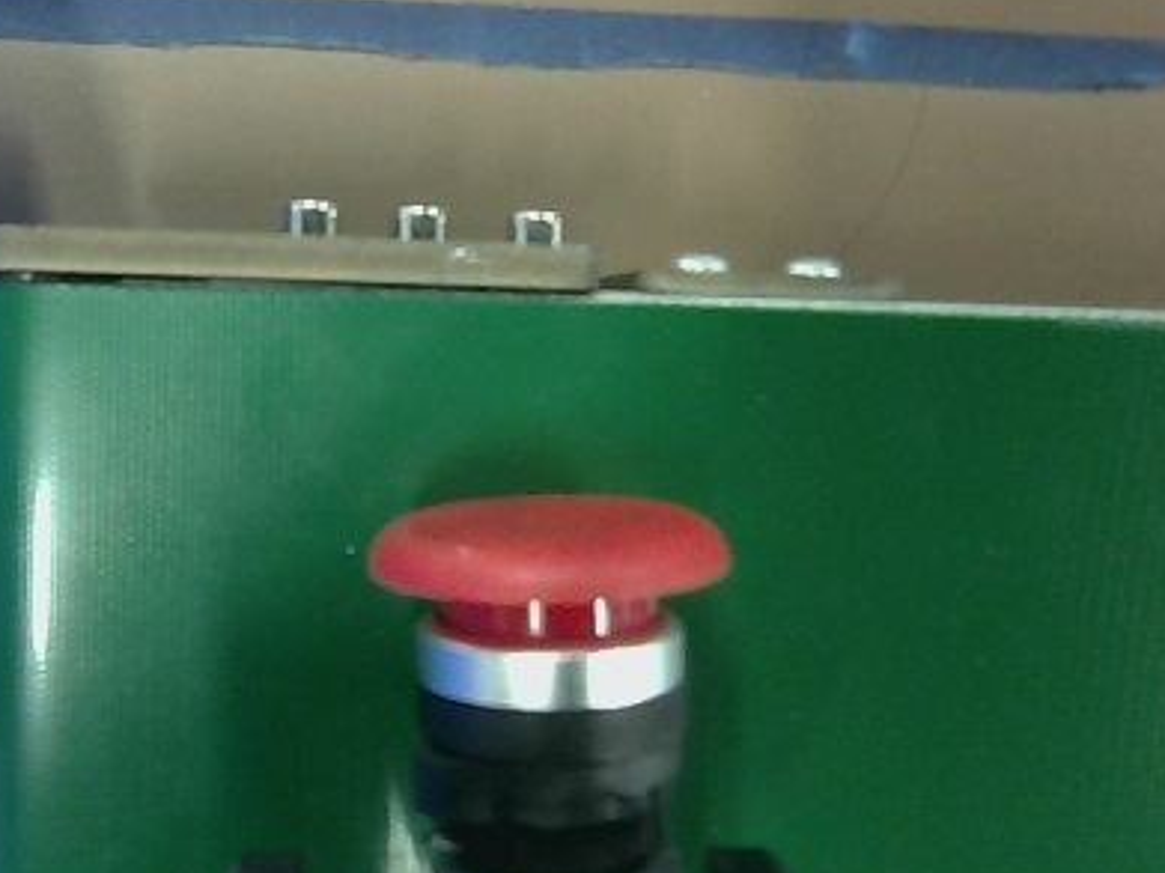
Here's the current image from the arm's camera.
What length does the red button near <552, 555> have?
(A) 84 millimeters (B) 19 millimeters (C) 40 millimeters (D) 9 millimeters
(C) 40 millimeters
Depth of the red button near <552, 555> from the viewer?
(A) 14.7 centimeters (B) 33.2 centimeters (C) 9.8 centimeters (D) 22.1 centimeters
(A) 14.7 centimeters
